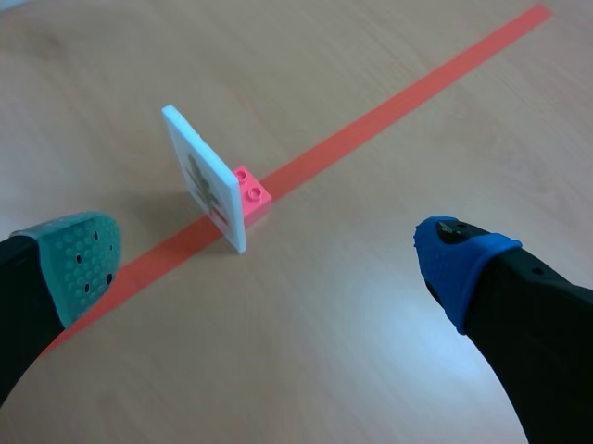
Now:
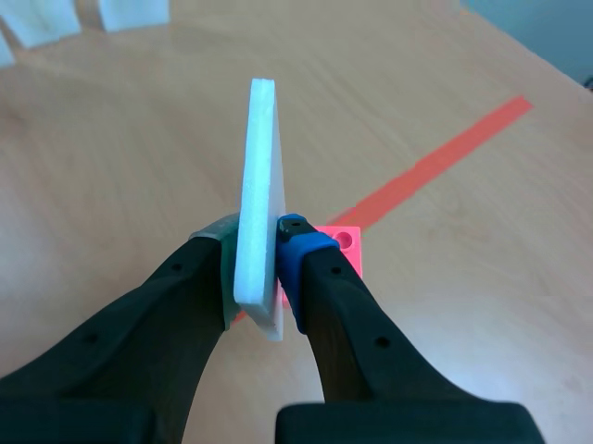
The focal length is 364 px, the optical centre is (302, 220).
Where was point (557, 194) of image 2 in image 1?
[566, 101]
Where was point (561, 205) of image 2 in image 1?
[569, 111]
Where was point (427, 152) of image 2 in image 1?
[437, 63]
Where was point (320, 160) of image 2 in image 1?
[332, 73]
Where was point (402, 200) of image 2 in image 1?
[410, 108]
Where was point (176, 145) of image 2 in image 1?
[199, 64]
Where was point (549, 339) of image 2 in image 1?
[543, 228]
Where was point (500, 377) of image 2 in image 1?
hidden
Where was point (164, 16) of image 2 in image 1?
out of view
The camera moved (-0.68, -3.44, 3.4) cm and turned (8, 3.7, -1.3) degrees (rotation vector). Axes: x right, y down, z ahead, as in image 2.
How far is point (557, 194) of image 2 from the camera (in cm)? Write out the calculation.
In image 1: (566, 101)
Lens distortion: too large to triangulate
Depth by eye ~ 33.1 cm
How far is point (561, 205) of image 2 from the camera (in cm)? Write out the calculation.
In image 1: (569, 111)
Lens distortion: small
Without the rotation = (569, 111) rotated by (-8, -3.7, 1.3) degrees = (529, 173)
Disparity in x = 529 - 561 = -32 px
Pixels from centre = 529 - 302 = 227 px
Depth = (focal length * move right - pixels from centre * move ahead) / disparity = (364 * (-0.68) - 227 * 3.4) / (-32) = (-247.52 - 771.8) / (-32) = -1019.32 / (-32) = 31.9 cm
